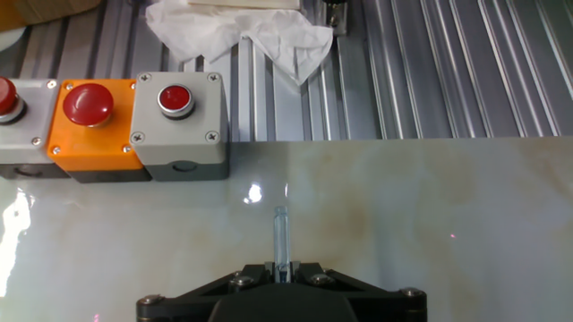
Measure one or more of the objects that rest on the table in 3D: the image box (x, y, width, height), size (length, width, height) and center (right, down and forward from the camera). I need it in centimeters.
- gray push button box: [130, 72, 99, 110]; [7.6, 7.5, 8.4]; [-9.3, -2.7, 38.4] cm
- orange emergency stop box: [47, 80, 104, 102]; [7.8, 7.2, 8.8]; [-16.8, -2.7, 37.8] cm

